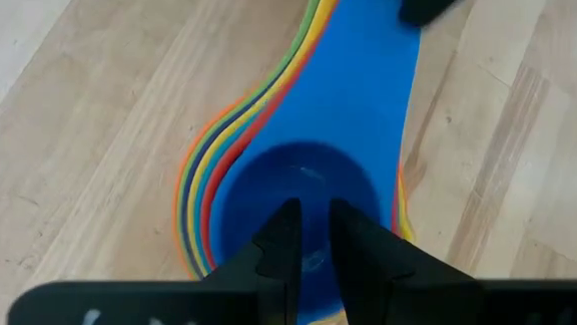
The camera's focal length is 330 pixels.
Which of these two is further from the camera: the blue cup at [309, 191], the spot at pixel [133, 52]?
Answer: The spot at pixel [133, 52]
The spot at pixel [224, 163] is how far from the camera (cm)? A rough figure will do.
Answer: 11 cm
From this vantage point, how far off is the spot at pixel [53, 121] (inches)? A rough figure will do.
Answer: 6 in
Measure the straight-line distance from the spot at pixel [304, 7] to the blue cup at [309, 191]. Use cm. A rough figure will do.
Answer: 12 cm
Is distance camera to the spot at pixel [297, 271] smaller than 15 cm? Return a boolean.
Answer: True
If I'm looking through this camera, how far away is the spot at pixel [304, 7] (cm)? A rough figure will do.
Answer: 18 cm
